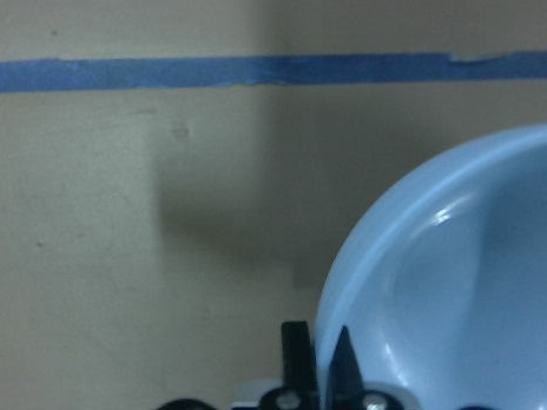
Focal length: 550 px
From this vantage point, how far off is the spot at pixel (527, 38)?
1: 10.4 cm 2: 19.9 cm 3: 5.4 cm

2

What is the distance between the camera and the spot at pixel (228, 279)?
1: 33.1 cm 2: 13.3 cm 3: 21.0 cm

3

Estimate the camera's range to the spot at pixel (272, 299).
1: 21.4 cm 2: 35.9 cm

1

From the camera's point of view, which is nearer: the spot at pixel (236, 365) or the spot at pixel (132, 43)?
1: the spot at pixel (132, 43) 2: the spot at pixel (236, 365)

1

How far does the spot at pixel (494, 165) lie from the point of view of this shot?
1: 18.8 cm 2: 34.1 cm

1

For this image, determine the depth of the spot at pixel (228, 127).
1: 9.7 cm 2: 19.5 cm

2

